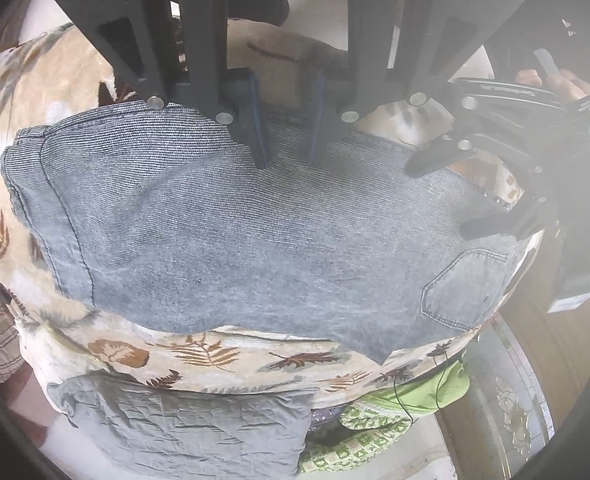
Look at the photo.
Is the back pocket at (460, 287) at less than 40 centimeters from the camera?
Yes
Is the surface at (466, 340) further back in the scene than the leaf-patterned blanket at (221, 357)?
Yes
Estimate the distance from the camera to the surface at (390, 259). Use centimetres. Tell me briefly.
Maybe 17.5 centimeters.
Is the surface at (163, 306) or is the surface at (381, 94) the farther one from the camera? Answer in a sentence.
The surface at (163, 306) sits farther back.
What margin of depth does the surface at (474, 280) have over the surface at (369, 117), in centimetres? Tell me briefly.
About 7.9 centimeters.
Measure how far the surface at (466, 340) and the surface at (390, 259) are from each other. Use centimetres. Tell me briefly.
Roughly 58.6 centimeters.
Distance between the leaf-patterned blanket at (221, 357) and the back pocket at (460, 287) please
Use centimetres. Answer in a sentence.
My estimate is 33.3 centimeters.
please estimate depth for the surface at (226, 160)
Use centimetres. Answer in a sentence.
The surface at (226, 160) sits about 11.8 centimeters away.
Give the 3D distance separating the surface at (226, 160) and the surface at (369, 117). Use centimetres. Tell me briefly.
About 9.2 centimeters.
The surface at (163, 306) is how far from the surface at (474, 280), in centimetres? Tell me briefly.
33.6 centimeters or so.
